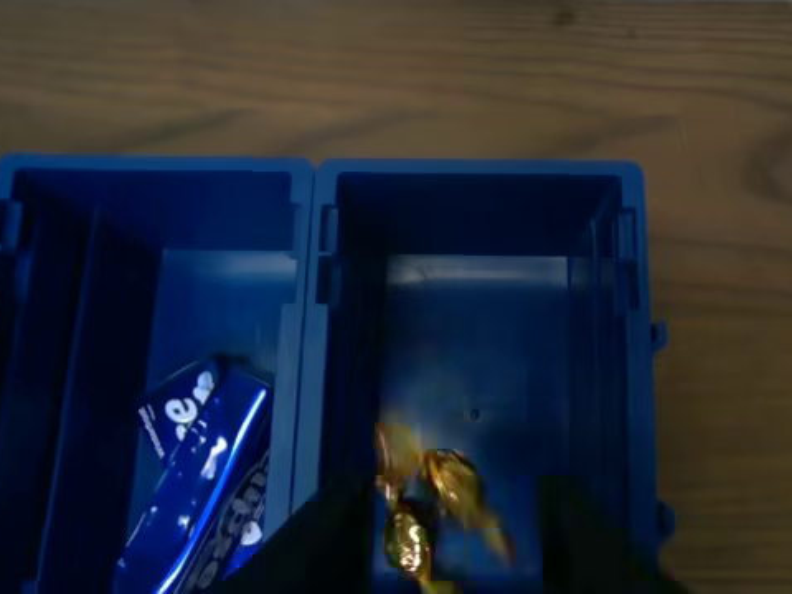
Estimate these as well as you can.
**Question:** Ignoring left and right, is the blue tray at column 480, row 335 up or down from the blue wrapper at column 212, row 464 in the picture?
**Answer:** up

**Question:** Against the blue tray at column 480, row 335, is the blue wrapper at column 212, row 464 positioned right or left in this shot?
**Answer:** left

**Question:** Suppose the gripper extends 3 cm forward. Do the fingertips end up beyond the point level with the blue wrapper at column 212, row 464? Answer yes or no.
**Answer:** No

